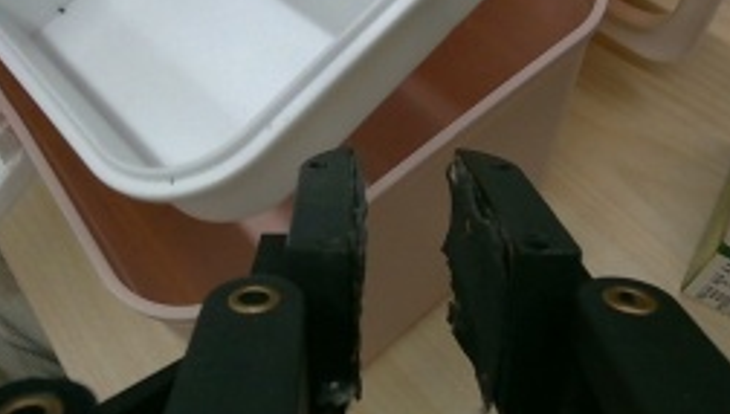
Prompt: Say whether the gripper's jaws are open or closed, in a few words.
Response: They are open

Prompt: From this vantage point, how far off is the surface at x=178, y=56? Measure in m. Just the number.
Response: 0.18

Prompt: What's the range from the camera to the surface at x=612, y=233? Measure in m. Just the number.
Response: 0.27

Prompt: From the camera, how far is the tray at pixel x=215, y=33? Measure in m. Just the number.
Response: 0.18

Prompt: distance between the surface at x=618, y=59 and the tray at pixel x=215, y=33? Measure in m. Just the number.
Response: 0.22

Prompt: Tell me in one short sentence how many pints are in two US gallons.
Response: There are 16 US pints in two US gallons.

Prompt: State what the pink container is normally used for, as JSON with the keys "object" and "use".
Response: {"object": "pink container", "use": "storing or carrying things"}

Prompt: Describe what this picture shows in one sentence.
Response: A black two-fingered gripper with worn pads is held over a pink container with a white tray resting at its top, on a light wood-look surface.

